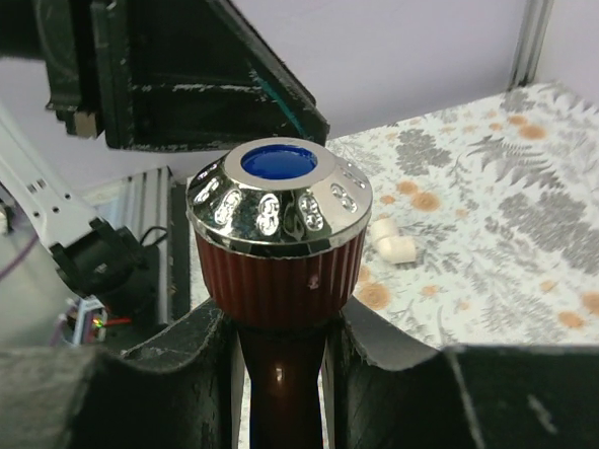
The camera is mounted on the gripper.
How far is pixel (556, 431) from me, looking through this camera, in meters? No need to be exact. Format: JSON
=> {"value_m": 0.03}
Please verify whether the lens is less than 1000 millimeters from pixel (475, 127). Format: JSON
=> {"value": true}
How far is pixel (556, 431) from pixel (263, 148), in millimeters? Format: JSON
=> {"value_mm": 72}
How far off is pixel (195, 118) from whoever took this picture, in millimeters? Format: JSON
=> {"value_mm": 151}
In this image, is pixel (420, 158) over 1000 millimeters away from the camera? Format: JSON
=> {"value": false}
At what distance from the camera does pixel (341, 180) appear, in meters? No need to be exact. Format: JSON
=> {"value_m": 0.08}
